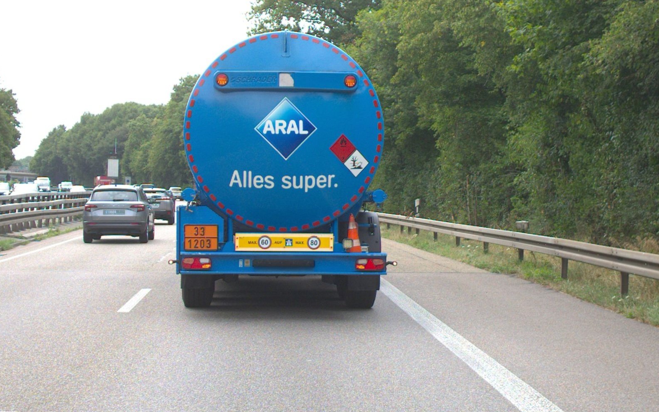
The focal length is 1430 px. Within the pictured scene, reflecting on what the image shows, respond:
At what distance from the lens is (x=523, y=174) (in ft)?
153

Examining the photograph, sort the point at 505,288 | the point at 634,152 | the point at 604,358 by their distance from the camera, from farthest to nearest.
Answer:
the point at 634,152, the point at 505,288, the point at 604,358

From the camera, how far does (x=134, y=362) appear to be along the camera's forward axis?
12.7m

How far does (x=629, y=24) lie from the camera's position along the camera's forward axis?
24289 millimetres

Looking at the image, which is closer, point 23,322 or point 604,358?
point 604,358

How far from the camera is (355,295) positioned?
1897 centimetres

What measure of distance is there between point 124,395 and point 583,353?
17.2ft

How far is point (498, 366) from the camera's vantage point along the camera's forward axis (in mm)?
12855

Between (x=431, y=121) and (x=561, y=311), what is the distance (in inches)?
1649

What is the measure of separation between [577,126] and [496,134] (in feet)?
55.3

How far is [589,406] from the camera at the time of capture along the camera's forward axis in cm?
1041

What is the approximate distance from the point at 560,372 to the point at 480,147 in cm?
3749

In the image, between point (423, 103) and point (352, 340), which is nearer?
point (352, 340)

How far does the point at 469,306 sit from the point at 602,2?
9.65 m

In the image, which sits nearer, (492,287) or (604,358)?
(604,358)

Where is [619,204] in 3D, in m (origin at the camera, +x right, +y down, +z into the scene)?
(6.51, -0.02, 32.30)

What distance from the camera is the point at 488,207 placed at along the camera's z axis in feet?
164

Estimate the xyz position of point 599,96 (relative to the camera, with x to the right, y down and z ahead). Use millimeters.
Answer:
(6245, -2516, 33201)

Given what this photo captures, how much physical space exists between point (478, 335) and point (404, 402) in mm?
5080

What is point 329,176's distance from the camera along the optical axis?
16.1 metres

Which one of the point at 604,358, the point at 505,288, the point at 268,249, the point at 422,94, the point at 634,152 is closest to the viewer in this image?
the point at 604,358

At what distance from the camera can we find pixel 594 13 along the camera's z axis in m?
28.1

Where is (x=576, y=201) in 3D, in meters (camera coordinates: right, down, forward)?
(6.44, -0.12, 37.43)
